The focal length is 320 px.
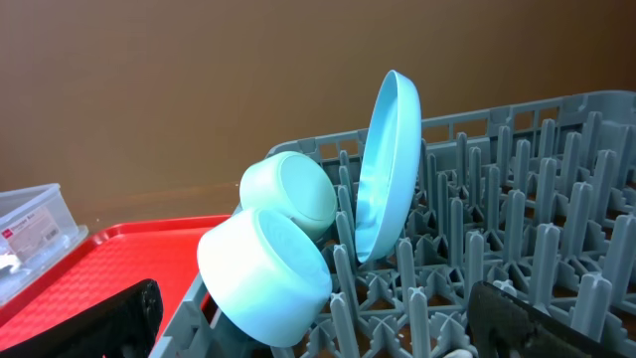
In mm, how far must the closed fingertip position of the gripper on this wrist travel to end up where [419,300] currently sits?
144

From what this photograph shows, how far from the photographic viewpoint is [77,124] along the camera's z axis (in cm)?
66.2

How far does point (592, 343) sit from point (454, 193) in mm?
403

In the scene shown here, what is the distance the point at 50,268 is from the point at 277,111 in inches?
17.31

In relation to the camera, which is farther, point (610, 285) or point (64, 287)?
point (64, 287)

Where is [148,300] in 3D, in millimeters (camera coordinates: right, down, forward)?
(-45, 33, 87)

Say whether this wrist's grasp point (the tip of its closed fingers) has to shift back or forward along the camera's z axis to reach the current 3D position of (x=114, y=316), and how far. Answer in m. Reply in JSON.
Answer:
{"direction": "back", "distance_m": 0.022}

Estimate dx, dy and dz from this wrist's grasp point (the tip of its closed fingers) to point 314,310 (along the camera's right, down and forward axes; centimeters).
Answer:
(0.0, 6.4, 14.6)

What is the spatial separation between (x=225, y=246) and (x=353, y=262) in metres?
0.15

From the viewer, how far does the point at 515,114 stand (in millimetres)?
451

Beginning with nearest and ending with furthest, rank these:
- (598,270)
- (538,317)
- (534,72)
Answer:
1. (538,317)
2. (598,270)
3. (534,72)

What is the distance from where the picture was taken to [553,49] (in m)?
0.51

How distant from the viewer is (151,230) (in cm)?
55.0

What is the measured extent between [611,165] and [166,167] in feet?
2.34

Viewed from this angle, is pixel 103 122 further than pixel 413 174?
Yes

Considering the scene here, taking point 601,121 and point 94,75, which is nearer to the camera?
point 601,121

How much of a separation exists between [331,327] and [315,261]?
5.7 cm

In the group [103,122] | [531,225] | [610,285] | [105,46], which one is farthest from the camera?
[103,122]

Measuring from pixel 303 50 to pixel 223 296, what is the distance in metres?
0.45

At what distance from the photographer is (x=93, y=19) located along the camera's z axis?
1.862 feet

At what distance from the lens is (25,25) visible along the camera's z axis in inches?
23.02

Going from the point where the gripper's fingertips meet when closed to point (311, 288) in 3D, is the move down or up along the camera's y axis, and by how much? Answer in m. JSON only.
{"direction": "down", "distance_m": 0.047}

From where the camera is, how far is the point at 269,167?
34.4 centimetres

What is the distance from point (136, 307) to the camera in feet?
0.27

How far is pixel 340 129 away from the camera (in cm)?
60.8

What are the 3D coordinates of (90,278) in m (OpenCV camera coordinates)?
(-0.322, 0.145, 0.459)

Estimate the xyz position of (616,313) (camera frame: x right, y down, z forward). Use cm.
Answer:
(24.3, 10.9, 25.7)
